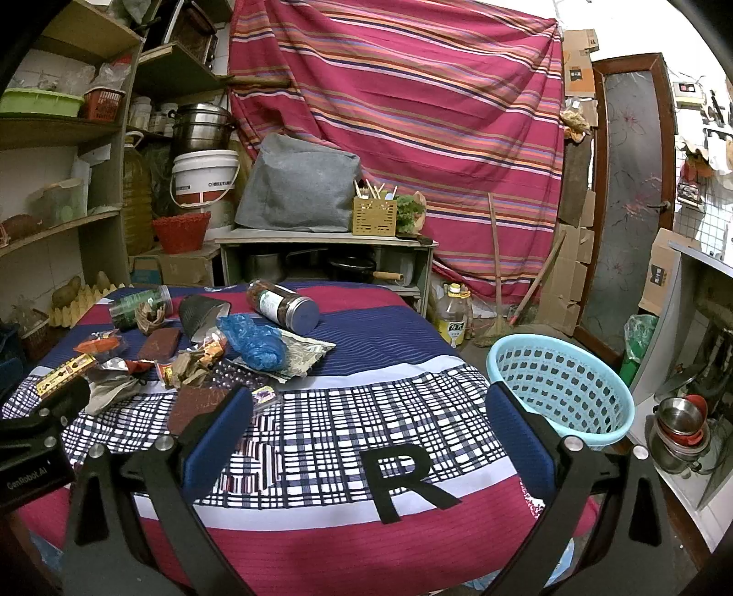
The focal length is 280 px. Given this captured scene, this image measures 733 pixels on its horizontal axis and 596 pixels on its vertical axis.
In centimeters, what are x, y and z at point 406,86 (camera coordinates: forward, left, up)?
(102.6, -18.0, 99.8)

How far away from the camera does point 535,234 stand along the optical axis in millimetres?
1450

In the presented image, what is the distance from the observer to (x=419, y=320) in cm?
47.5

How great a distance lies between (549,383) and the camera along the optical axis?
42.1 centimetres

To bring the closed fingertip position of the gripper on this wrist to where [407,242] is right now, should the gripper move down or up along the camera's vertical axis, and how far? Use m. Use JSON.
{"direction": "up", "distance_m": 0.233}

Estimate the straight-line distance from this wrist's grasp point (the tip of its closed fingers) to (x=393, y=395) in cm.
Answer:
18.8

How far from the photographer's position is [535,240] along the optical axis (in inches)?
57.64

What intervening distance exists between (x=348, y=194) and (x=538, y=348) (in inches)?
30.90

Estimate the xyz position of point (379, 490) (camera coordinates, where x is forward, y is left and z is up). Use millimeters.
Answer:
(190, -9, -152)

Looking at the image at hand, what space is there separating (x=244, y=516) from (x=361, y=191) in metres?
0.995

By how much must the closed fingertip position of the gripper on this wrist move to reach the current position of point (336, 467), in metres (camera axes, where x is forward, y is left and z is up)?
(0.081, 0.028, -0.105)

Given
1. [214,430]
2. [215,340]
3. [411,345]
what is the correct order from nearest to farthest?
[214,430] → [215,340] → [411,345]

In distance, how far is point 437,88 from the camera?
3.385 ft

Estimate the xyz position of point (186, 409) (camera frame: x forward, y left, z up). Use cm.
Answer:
(22.5, 18.1, -10.8)

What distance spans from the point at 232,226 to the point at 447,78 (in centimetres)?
122.0

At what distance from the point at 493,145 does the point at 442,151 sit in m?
0.315

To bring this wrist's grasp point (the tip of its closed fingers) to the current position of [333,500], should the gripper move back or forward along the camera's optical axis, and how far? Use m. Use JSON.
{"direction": "forward", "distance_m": 0.049}

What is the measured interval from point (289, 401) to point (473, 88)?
59.54 inches

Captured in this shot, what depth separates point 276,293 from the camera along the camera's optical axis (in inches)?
17.17

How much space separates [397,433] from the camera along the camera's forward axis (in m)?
0.250

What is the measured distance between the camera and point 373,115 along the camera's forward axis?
1.093m

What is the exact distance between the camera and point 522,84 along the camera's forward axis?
106.8 cm

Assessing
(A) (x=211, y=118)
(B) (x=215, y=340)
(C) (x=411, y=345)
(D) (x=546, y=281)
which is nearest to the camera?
(B) (x=215, y=340)

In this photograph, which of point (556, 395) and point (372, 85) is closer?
point (556, 395)

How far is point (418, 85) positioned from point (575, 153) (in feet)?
3.675

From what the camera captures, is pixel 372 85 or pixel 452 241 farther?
pixel 452 241

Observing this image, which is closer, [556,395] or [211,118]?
[556,395]
